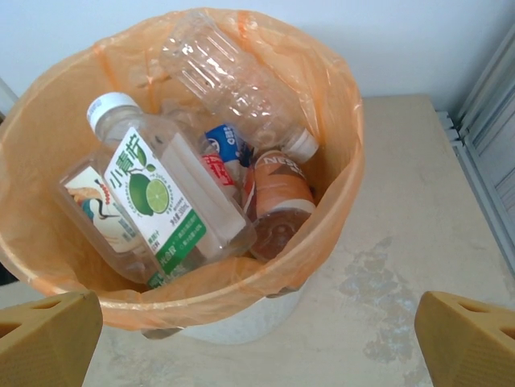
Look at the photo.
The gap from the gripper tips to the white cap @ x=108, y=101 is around 21 centimetres.
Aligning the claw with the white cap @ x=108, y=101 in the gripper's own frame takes 11 centimetres left and 3 centimetres up.
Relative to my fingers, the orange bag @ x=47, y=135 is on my left.
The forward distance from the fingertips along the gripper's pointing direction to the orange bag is 19 centimetres.
